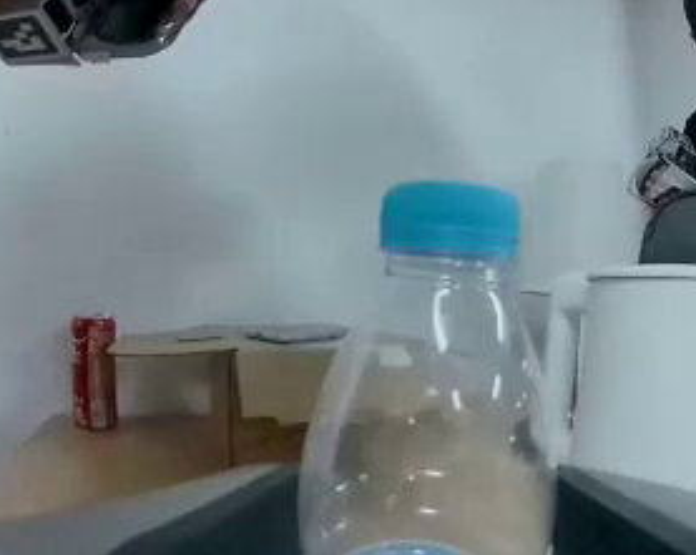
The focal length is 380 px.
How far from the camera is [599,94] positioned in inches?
35.38

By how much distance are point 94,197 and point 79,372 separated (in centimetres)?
25.5

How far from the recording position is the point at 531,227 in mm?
797

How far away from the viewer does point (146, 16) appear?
232mm

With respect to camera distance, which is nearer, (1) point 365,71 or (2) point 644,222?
(1) point 365,71

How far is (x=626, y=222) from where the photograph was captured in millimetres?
922

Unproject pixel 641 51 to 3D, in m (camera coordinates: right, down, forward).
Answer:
(1.013, -0.843, 0.996)

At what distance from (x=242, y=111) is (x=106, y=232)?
0.913 feet

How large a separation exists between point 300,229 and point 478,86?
51.0cm

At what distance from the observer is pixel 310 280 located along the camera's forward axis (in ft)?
2.08

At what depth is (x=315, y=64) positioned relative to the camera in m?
0.64

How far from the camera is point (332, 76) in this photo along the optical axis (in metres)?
0.65

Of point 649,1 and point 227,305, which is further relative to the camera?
point 649,1

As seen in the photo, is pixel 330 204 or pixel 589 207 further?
pixel 589 207

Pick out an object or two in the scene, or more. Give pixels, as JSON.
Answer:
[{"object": "blue cap", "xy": [451, 222]}]

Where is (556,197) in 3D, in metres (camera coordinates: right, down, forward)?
(0.501, -0.203, 0.825)

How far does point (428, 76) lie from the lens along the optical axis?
28.02 inches

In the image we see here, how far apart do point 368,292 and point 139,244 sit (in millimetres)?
374
